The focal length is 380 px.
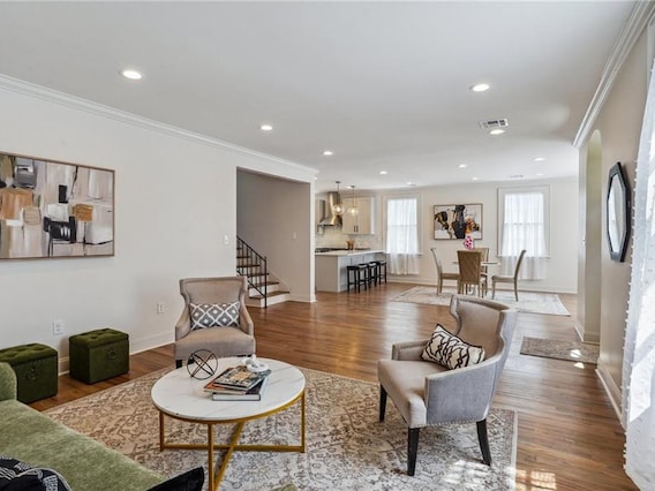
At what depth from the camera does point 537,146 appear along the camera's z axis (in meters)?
5.43

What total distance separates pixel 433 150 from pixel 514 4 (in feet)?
11.8

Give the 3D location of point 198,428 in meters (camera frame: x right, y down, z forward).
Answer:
(-0.86, 1.22, 2.49)

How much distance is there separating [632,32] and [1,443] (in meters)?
3.91

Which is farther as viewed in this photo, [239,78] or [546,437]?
[239,78]

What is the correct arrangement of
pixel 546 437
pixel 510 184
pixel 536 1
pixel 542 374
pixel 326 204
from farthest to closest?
pixel 326 204, pixel 510 184, pixel 542 374, pixel 546 437, pixel 536 1

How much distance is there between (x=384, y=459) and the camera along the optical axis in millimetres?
2184

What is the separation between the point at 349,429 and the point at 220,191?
11.6 feet

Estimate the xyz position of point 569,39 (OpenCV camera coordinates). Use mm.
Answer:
(1541, -1316, 2448)

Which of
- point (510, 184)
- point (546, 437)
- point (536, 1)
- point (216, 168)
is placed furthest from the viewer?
point (510, 184)

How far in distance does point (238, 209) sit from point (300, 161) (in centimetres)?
232

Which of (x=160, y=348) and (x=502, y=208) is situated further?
(x=502, y=208)

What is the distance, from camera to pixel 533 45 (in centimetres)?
251

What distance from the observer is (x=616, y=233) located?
2.85m

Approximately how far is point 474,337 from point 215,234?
3522mm

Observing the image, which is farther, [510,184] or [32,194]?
[510,184]

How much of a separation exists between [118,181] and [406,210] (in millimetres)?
7629

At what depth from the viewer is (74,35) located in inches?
90.6

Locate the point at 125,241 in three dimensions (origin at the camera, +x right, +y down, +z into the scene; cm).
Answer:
(-211, -4, 386)

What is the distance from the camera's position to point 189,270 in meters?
4.60

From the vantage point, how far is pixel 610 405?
116 inches

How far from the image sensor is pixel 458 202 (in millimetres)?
9449

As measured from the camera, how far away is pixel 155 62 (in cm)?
268
